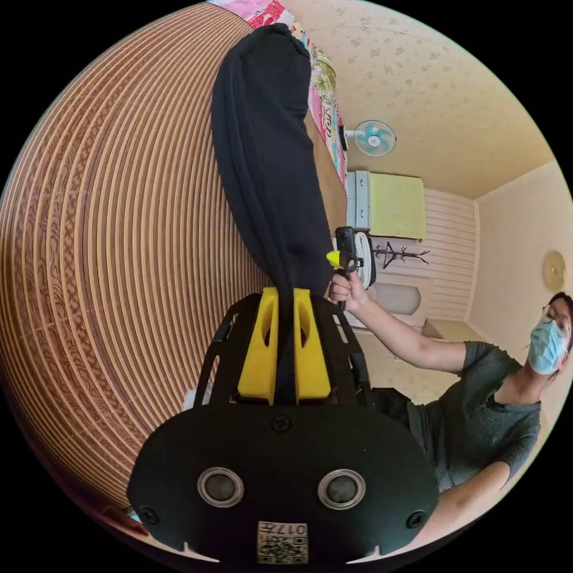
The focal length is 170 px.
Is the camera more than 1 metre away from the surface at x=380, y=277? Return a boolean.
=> True
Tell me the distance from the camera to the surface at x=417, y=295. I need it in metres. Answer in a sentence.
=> The surface at x=417, y=295 is at a depth of 2.42 metres.
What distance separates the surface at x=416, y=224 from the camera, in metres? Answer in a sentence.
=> Along the camera's viewing axis, the surface at x=416, y=224 is 1.96 metres out.
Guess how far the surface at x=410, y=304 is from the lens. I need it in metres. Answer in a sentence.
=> Measured from the camera, the surface at x=410, y=304 is 2.50 metres away.
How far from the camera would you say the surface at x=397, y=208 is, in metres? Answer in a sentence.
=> Measured from the camera, the surface at x=397, y=208 is 2.00 metres away.
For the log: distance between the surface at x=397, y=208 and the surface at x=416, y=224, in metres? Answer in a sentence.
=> The Euclidean distance from the surface at x=397, y=208 to the surface at x=416, y=224 measures 0.36 metres.
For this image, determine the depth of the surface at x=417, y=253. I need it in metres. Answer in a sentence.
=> The scene depth at the surface at x=417, y=253 is 2.25 metres.
